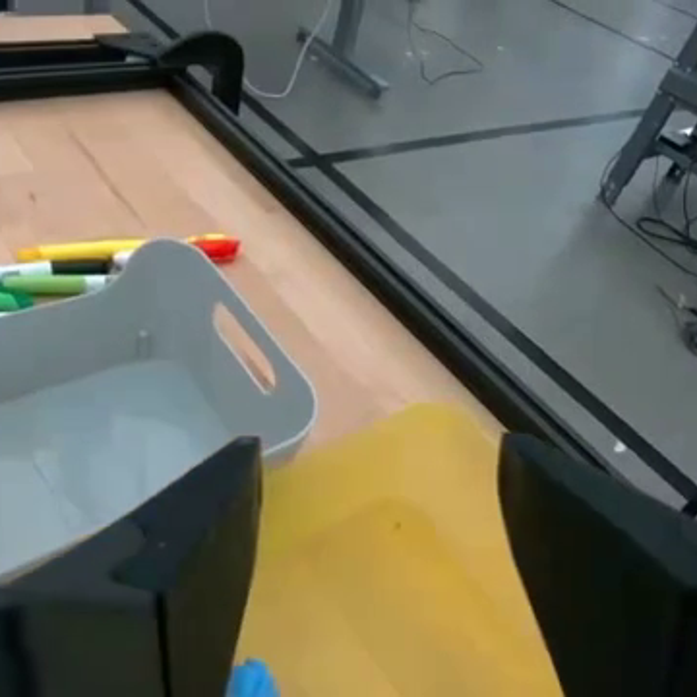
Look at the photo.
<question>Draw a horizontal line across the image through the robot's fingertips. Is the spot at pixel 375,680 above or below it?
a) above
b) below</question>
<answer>b) below</answer>
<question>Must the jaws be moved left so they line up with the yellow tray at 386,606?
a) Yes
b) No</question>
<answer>b) No</answer>
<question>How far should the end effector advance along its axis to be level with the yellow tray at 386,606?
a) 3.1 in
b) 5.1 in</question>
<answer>b) 5.1 in</answer>
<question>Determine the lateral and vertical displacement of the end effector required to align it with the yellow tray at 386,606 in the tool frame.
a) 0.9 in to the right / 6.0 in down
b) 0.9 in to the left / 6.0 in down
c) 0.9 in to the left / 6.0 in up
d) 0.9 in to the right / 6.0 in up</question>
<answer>a) 0.9 in to the right / 6.0 in down</answer>
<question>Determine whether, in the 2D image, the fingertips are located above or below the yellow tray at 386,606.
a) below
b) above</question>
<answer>b) above</answer>
